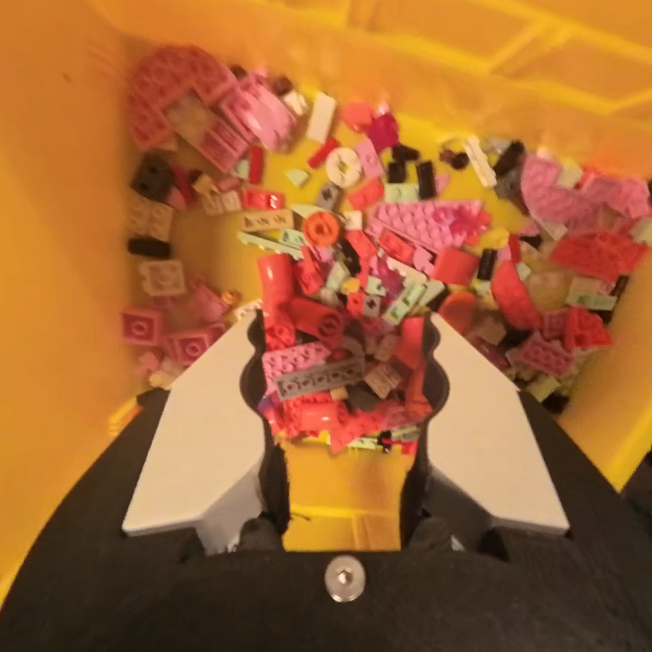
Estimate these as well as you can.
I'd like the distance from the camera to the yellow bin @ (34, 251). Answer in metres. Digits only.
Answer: 0.118
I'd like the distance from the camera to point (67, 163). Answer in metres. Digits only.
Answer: 0.125
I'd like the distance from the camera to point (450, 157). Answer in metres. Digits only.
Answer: 0.156
